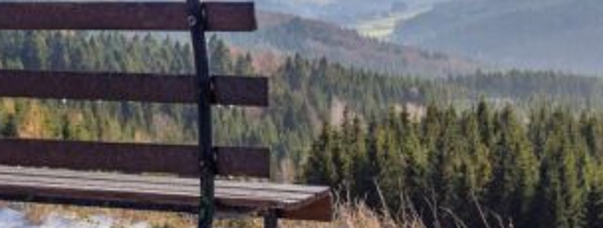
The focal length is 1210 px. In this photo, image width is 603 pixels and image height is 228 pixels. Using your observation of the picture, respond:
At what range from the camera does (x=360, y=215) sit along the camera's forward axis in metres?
10.1

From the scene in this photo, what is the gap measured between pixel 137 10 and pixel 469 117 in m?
74.3

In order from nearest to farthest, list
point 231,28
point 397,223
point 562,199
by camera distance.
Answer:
point 231,28 < point 397,223 < point 562,199

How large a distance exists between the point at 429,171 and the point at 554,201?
22.3 feet

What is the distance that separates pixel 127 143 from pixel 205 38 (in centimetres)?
64

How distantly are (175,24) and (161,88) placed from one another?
1.04 feet

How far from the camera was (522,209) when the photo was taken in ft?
208

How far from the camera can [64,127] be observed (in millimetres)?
67328

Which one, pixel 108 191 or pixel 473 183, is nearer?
pixel 108 191

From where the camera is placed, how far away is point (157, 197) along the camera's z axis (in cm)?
568

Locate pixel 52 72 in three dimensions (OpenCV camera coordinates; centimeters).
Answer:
(-119, -20, 579)

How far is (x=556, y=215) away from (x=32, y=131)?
3609 centimetres

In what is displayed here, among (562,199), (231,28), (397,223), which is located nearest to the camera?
(231,28)

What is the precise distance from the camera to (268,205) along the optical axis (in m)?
5.62

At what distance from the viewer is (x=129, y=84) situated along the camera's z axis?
5652 mm

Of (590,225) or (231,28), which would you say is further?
(590,225)

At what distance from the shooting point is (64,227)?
374 inches

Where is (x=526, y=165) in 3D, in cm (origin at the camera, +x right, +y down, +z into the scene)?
(1193, 274, 6432)

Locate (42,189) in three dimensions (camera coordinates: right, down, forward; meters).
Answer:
(-1.25, 0.36, 5.83)

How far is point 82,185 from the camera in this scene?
19.5ft

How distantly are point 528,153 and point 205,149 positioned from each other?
205 feet

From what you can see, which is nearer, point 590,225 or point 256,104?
point 256,104

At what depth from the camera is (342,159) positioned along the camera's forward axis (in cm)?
6576
